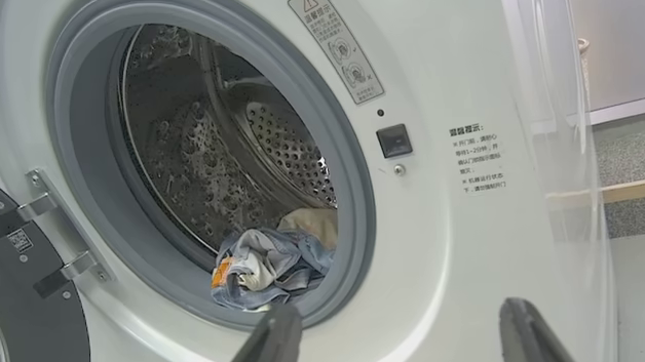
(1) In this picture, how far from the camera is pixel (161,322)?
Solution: about 61.8 cm
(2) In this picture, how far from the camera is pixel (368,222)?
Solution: about 41.7 cm
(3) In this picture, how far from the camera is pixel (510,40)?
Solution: about 29.5 cm
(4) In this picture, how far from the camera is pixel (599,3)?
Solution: about 111.3 cm
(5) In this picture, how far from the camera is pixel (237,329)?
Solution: about 57.3 cm
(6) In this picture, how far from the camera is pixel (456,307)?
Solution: about 39.4 cm
